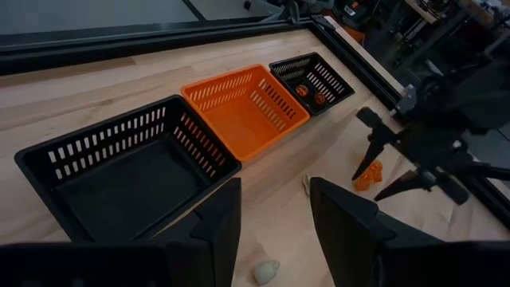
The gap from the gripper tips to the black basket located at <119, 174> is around 22.2 centimeters.
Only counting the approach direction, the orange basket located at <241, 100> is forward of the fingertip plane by 31.3 centimeters.
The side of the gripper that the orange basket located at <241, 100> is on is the left.
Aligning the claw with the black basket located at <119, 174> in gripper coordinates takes 15.4 centimeters left and 6.5 centimeters down.
